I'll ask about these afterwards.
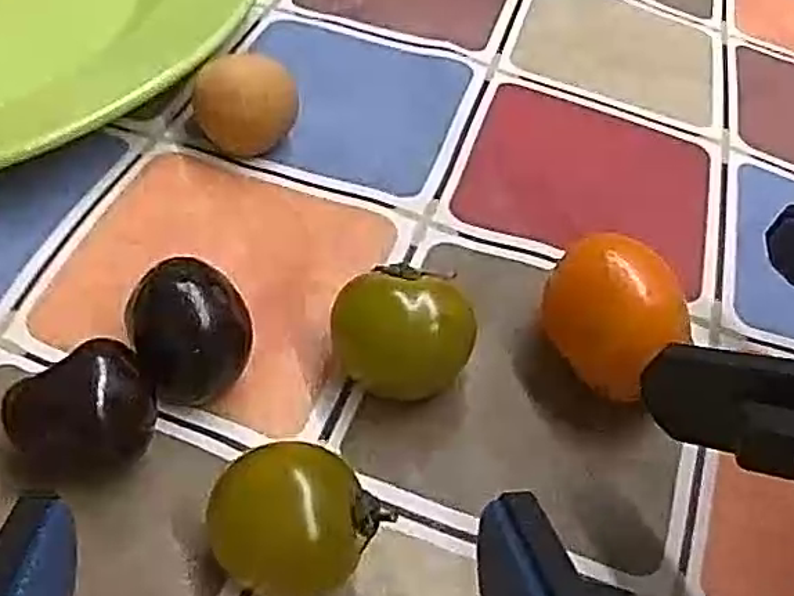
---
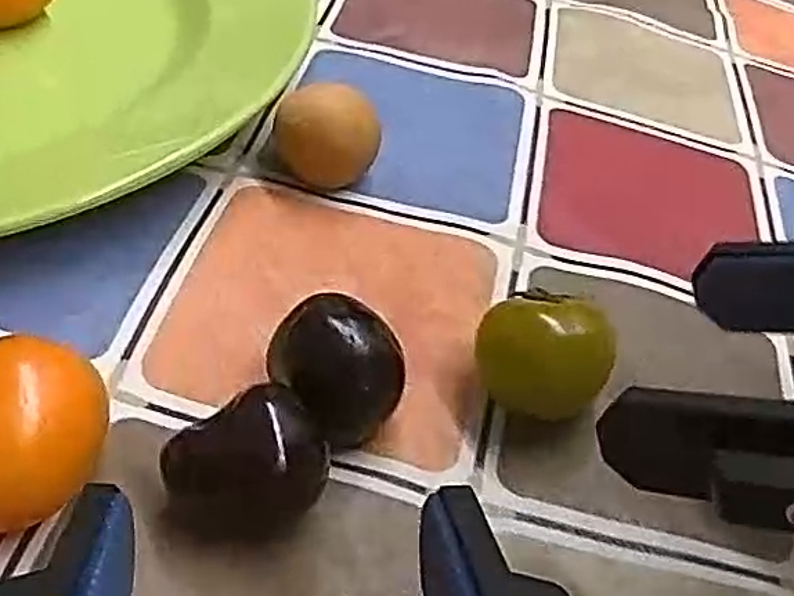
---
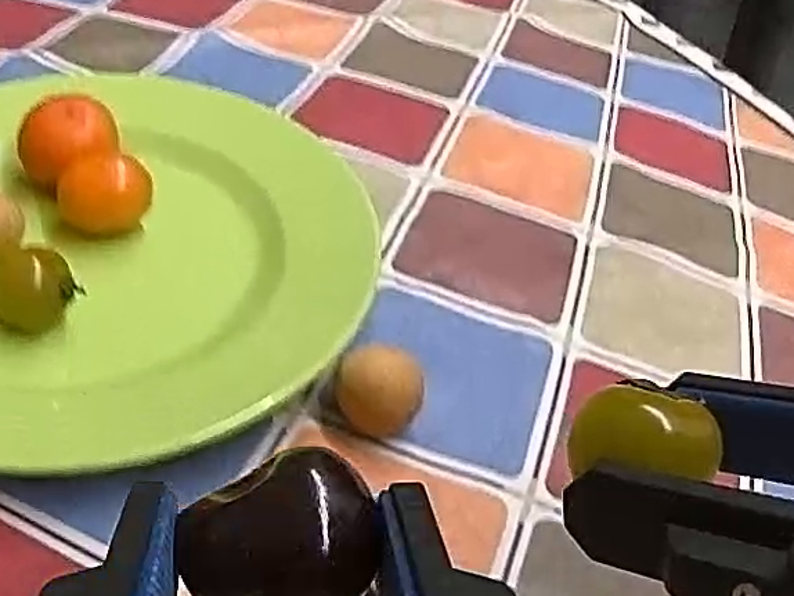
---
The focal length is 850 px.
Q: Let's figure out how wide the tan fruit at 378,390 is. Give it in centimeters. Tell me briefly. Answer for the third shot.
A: Close to 2.6 centimeters.
